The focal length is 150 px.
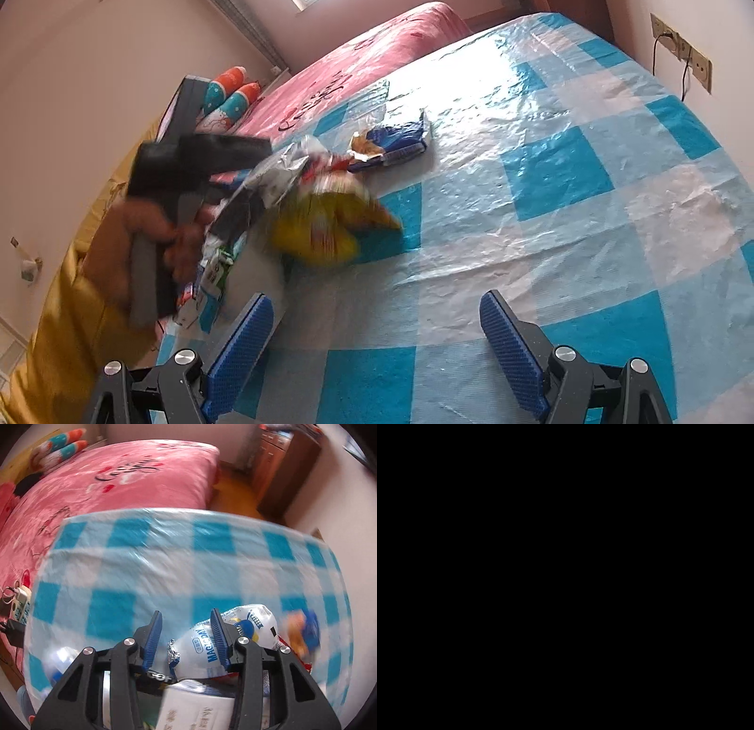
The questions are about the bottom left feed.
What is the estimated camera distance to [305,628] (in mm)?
118

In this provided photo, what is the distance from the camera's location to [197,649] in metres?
0.094

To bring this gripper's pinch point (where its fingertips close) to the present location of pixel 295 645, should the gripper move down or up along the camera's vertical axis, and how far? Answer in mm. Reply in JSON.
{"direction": "down", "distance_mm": 40}

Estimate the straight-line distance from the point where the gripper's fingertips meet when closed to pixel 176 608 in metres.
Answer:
0.014

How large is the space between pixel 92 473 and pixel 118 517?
615mm

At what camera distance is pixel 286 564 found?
0.580ft

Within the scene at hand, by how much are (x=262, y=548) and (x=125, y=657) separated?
204 millimetres

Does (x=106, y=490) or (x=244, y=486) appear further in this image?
(x=244, y=486)

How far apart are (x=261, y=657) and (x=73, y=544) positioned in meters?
0.245

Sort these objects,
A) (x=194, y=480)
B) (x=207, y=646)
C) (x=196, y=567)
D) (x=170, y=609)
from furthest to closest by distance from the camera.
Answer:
(x=194, y=480) > (x=196, y=567) > (x=170, y=609) > (x=207, y=646)

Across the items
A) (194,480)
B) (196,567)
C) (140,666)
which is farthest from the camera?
(194,480)

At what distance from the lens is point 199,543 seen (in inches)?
6.91

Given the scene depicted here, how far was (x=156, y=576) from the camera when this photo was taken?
152 millimetres

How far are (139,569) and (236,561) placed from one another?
115 millimetres

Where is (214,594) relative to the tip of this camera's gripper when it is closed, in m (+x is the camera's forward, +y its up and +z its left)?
(0.018, 0.017, -0.029)

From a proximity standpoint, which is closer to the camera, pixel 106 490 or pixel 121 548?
pixel 121 548

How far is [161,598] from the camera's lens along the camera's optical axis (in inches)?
5.60

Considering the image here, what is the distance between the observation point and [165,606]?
139 mm

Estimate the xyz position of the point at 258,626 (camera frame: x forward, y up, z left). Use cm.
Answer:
(9.6, -3.7, -5.5)

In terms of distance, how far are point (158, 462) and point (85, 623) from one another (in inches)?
26.16

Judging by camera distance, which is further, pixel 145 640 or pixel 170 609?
pixel 170 609

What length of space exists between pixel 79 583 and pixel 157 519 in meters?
0.134

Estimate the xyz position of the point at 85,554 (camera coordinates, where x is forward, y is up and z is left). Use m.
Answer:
(0.156, 0.031, 0.135)

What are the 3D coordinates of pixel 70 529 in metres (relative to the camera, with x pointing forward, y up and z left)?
(0.173, 0.080, 0.193)

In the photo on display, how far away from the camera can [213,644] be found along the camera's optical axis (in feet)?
0.306

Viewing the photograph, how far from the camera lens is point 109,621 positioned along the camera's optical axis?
0.415 ft

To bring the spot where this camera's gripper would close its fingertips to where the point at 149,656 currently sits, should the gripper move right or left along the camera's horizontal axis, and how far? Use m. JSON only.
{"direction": "left", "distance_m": 0.022}
